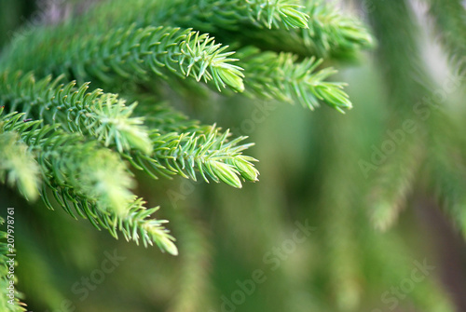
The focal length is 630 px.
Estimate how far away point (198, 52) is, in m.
0.267
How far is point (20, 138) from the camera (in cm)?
25.5
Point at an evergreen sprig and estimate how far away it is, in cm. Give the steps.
Position in the image: (200, 156)
Edge pixels: (136, 155), (256, 160)
Size in pixels = sqrt((256 - 136)^2 + (160 - 155)^2) = 120 px
True size: about 5.0 cm
Depth = focal length * true size / size in pixels = 630 * 5.0 / 120 = 26.2 cm
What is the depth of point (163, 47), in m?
0.286
